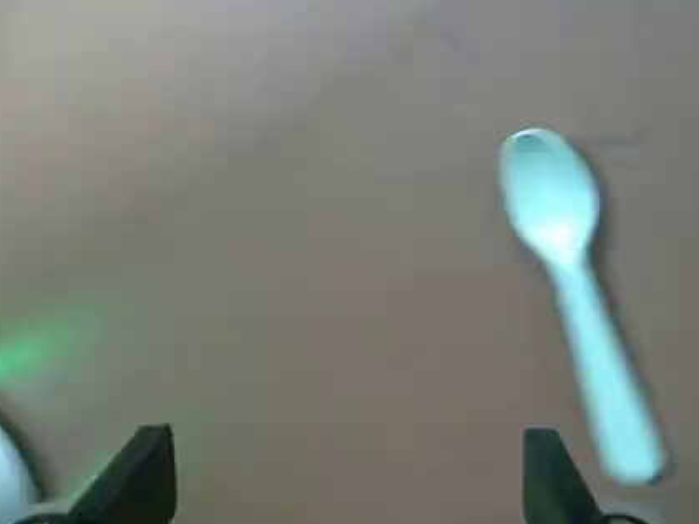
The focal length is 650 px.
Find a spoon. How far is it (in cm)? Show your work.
Pixel: (576, 292)
Edge pixels: (534, 128), (624, 483)
Apparent span = √((624 - 534)² + (483 - 128)²) = 366 px
Actual span ≈ 16.1 cm
Depth = focal length · actual span / apparent span = 650 · 16.1 / 366 = 28.6 cm
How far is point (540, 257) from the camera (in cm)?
27.2
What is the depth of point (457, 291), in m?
0.30
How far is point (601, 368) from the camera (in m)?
0.27
